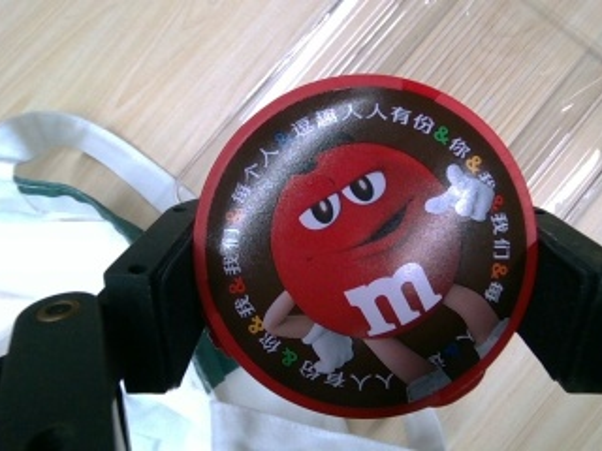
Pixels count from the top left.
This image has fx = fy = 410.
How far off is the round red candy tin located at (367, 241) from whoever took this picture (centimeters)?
7.7

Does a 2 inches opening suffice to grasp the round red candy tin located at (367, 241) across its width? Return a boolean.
False

